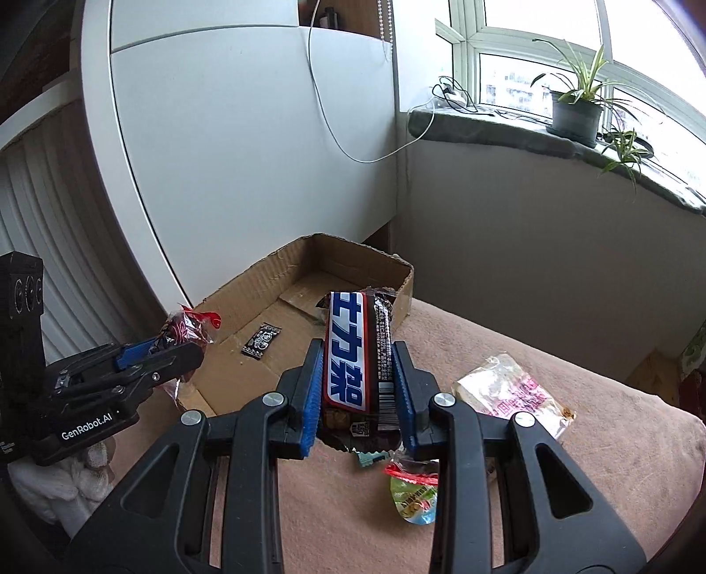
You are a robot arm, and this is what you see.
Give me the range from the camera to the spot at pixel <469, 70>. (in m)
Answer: 0.939 m
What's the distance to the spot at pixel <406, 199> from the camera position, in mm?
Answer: 763 mm
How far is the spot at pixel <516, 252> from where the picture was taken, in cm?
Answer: 62.3 cm
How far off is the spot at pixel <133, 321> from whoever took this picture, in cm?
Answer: 38.5 cm
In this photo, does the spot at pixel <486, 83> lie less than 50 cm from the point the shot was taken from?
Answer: no
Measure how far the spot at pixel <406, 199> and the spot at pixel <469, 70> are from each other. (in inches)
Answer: 34.9 in
